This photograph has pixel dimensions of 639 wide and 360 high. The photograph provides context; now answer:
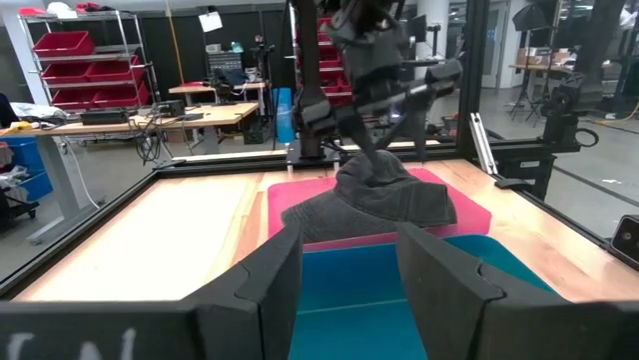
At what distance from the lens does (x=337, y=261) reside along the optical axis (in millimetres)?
338

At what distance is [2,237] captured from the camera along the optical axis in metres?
2.51

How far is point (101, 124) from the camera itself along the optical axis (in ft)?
7.14

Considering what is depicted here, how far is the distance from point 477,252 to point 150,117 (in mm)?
2343

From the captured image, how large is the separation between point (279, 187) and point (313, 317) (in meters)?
0.24

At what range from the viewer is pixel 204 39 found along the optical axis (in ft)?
11.89

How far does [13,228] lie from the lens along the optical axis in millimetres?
2650

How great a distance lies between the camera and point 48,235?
2506 mm

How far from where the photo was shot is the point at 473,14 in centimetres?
68.2

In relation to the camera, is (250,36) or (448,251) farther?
(250,36)

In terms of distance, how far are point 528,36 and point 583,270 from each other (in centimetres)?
418.8

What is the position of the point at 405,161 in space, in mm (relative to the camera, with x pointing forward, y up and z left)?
(790, 53, -204)

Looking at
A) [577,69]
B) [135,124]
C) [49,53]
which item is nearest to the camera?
[577,69]

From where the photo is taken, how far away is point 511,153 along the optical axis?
77.2cm

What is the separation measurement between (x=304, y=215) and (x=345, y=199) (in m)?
0.05

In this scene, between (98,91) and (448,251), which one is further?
(98,91)

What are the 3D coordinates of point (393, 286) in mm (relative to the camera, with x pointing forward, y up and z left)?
(342, -109, -76)
